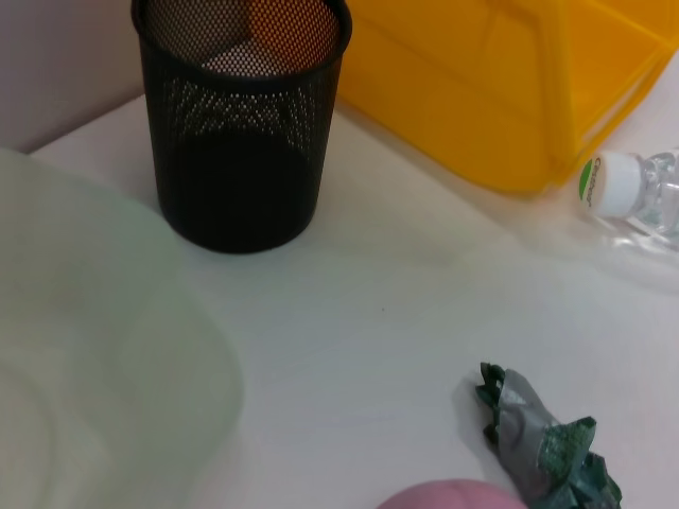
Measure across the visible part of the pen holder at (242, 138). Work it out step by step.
Actual size ≈ 7.5 cm
Edges: (150, 126), (329, 126)
Size in pixels = 329 - 150 = 179 px
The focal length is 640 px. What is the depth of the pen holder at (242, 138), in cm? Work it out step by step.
Depth = focal length * actual size / size in pixels = 640 * 7.5 / 179 = 26.8 cm
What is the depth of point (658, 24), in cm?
35.2
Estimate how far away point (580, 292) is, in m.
0.323
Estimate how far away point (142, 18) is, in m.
0.249
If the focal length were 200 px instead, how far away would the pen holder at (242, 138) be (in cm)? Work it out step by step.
Depth = focal length * actual size / size in pixels = 200 * 7.5 / 179 = 8.4 cm
